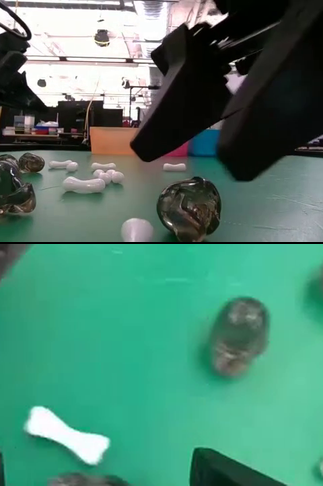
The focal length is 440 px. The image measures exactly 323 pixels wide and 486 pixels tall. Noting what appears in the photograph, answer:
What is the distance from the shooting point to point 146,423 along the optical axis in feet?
0.458

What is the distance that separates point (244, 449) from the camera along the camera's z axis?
142mm

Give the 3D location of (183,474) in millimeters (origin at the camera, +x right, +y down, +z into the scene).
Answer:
(6, 33, 134)

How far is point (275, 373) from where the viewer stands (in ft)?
0.517

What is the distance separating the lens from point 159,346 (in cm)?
15.4

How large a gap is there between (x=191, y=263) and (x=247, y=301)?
32 mm

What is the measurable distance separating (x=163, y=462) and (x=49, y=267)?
0.084 metres

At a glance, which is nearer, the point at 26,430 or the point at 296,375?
the point at 26,430

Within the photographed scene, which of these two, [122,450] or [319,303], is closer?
[122,450]

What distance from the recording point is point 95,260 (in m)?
0.167

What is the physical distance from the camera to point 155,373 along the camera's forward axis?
0.149 m

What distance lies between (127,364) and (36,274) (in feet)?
0.163

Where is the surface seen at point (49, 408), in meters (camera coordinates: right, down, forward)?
(-0.036, 0.014, 0.135)

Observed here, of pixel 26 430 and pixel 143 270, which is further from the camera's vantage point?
pixel 143 270

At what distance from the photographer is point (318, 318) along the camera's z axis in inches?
6.79

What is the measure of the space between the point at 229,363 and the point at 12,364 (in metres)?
0.072

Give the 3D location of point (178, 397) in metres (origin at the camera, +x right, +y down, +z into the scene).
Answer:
(0.005, 0.011, 0.146)

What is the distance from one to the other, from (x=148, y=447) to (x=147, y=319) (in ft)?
0.155

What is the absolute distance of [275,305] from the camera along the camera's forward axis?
0.172 m

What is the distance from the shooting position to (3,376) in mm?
137

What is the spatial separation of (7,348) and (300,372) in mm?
99
